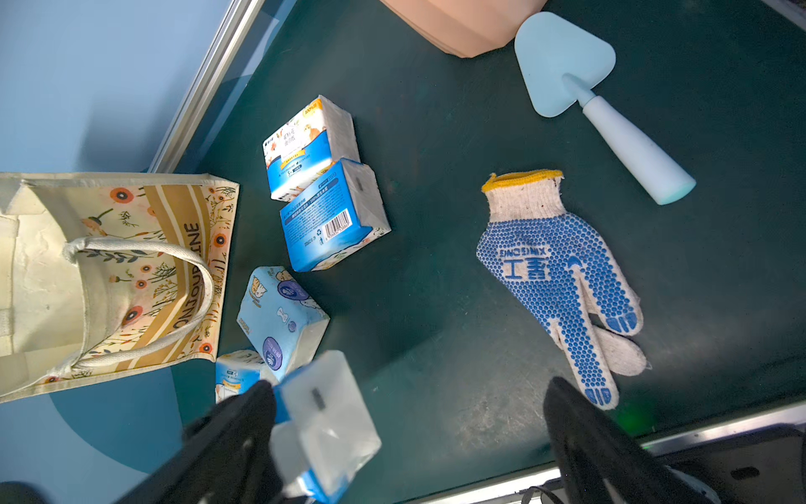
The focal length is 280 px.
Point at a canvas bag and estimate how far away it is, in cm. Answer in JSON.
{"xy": [113, 271], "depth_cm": 39.2}
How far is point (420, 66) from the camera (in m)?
0.36
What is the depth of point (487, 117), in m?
0.32
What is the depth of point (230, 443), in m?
0.08
